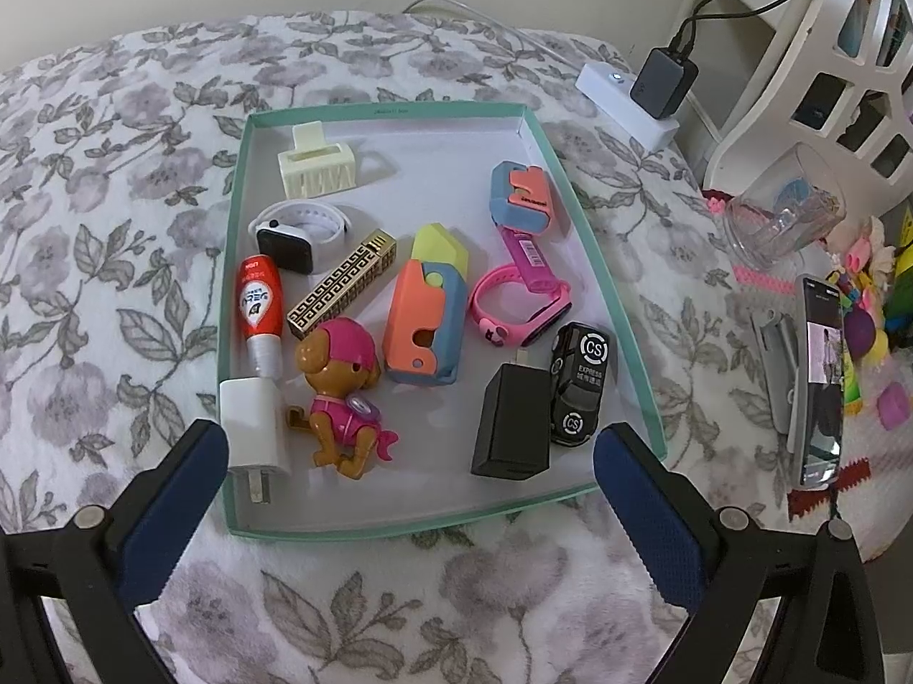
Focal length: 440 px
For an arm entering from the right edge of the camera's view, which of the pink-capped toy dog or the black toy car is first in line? The black toy car
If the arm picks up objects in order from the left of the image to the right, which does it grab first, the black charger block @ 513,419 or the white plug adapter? The white plug adapter
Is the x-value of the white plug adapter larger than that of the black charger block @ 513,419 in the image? No
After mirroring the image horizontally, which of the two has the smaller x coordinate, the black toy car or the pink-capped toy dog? The black toy car
